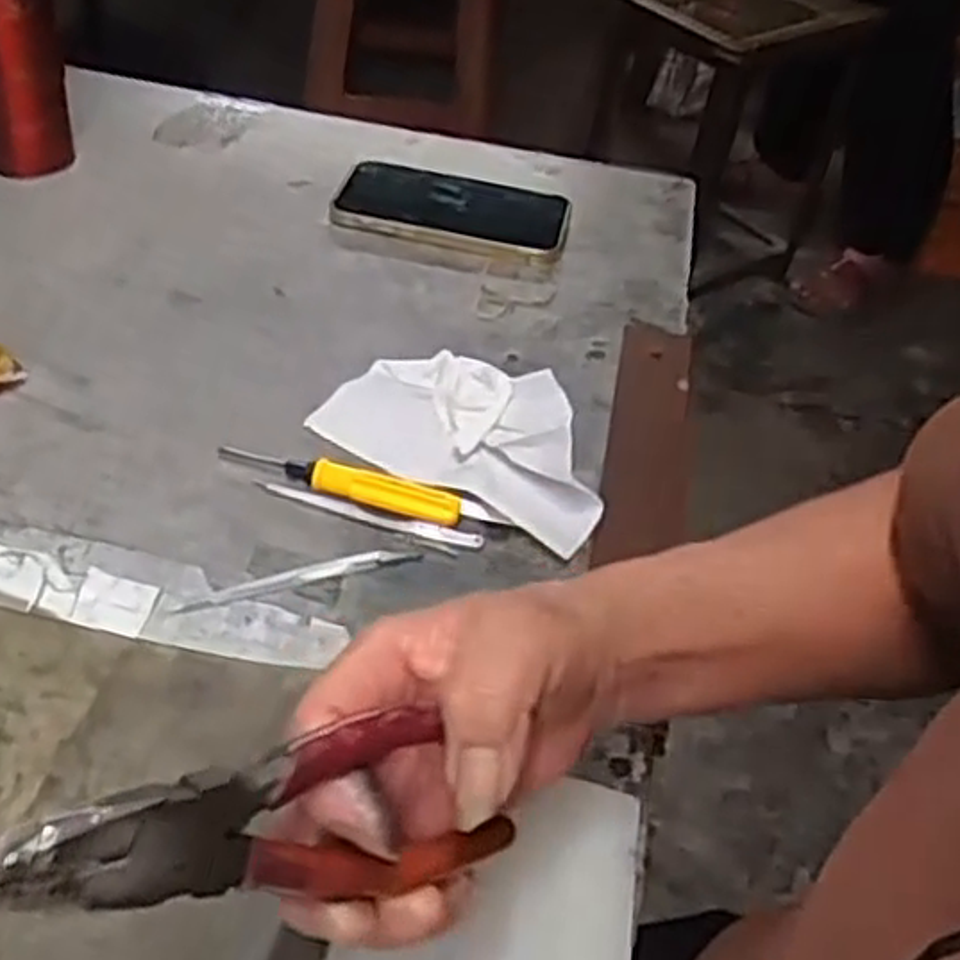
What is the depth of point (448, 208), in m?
0.708
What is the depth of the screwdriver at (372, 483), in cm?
51.0
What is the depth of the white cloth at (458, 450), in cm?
54.3
